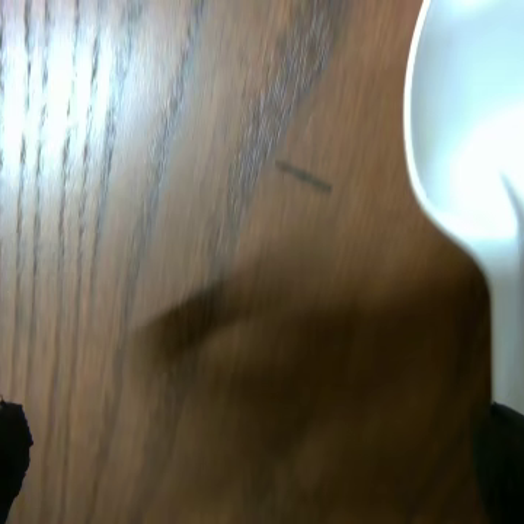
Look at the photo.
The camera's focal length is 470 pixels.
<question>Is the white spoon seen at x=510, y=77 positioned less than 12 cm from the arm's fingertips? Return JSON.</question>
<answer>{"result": true}</answer>
